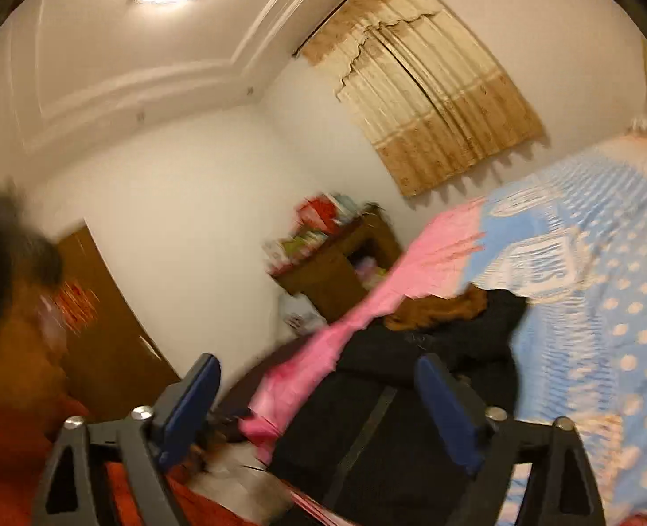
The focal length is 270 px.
Of the two, the spot at (173, 161) and the spot at (97, 344), which is closest to the camera?
the spot at (97, 344)
Measure how much further back the spot at (176, 162) is relative to the spot at (103, 301).
0.75 metres
depth from camera for the spot at (456, 269)
0.79 metres
